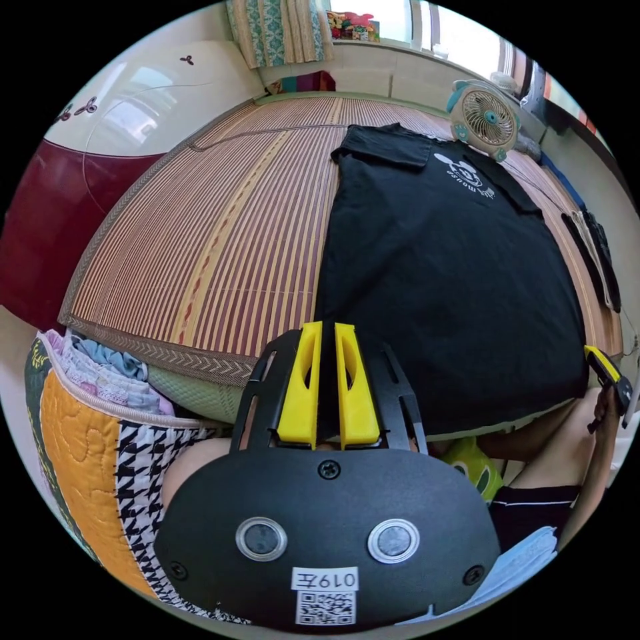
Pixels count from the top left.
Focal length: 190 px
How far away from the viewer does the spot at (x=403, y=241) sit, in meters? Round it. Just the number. 0.26
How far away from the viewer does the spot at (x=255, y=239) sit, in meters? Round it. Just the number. 0.28
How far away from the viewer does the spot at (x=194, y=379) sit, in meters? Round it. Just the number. 0.23
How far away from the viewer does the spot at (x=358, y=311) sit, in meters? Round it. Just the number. 0.24
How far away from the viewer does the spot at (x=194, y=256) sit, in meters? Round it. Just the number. 0.28
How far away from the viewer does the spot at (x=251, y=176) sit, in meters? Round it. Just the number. 0.36
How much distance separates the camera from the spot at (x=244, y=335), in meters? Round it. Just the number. 0.24
